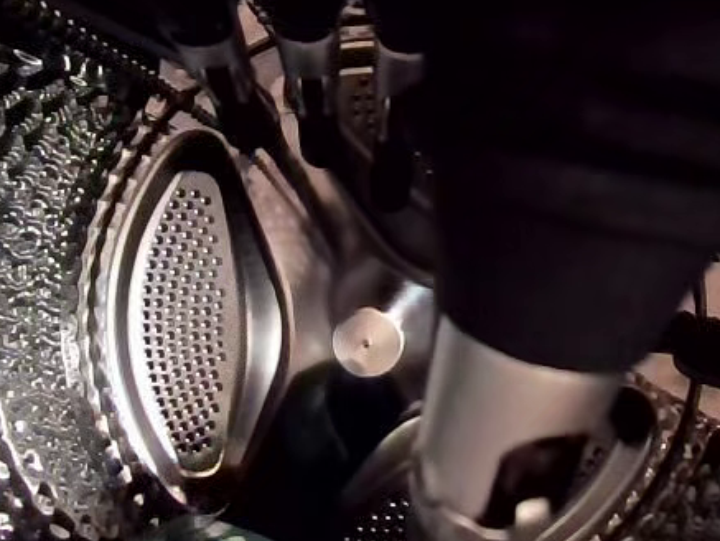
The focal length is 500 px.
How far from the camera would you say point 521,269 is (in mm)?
64

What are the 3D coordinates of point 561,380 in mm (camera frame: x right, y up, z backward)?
(28, -15, -70)

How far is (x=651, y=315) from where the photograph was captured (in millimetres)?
68

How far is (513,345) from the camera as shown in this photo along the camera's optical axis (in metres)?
0.07

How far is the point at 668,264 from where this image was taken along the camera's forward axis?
62mm

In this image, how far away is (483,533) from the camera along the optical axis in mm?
84

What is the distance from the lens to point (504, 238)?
6.3 cm

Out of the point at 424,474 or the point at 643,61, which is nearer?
the point at 643,61

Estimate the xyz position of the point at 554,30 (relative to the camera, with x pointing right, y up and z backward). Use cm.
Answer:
(2.0, 2.5, -5.1)

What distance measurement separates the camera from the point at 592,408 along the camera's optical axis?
0.241 ft

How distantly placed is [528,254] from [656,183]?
0.63 inches

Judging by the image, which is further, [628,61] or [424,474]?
[424,474]

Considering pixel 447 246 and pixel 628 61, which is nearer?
pixel 628 61

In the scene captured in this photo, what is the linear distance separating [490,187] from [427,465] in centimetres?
4.9

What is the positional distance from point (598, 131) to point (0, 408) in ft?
1.28

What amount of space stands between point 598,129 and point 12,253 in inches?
12.91

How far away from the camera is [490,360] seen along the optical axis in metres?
0.07
